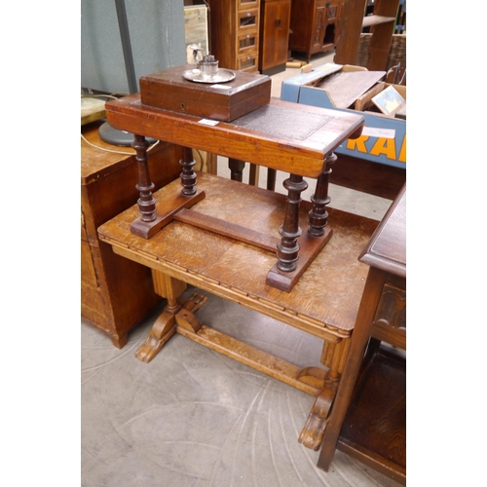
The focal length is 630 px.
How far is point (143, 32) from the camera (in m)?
2.583
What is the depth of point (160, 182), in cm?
250.4
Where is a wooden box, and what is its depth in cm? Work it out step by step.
Location: (206, 93)
Endpoints: (140, 91), (270, 97)
Apparent span = √((270 − 140)² + (97 − 91)²) = 130 px
True span ≈ 38.8 cm
Depth = focal length × true span / apparent span = 630 × 38.8 / 130 = 188.0 cm
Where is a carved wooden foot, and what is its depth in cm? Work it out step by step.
Location: (318, 417)
Endpoints: (307, 447), (331, 380)
Apparent span = √((331 − 307)² + (447 − 380)²) = 71 px
True span ≈ 25.3 cm
Depth = focal length × true span / apparent span = 630 × 25.3 / 71 = 224.5 cm
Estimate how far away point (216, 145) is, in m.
1.825
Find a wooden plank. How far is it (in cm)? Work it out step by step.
Location: (249, 356)
Endpoints: (177, 326), (319, 390)
Apparent span = √((319 − 177)² + (390 − 326)²) = 156 px
True span ≈ 61.0 cm
Depth = focal length × true span / apparent span = 630 × 61.0 / 156 = 246.3 cm
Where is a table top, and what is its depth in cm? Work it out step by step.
Location: (252, 262)
Endpoints: (112, 219), (363, 283)
Apparent span = √((363 − 112)² + (283 − 219)²) = 259 px
True span ≈ 86.7 cm
Depth = focal length × true span / apparent span = 630 × 86.7 / 259 = 210.9 cm
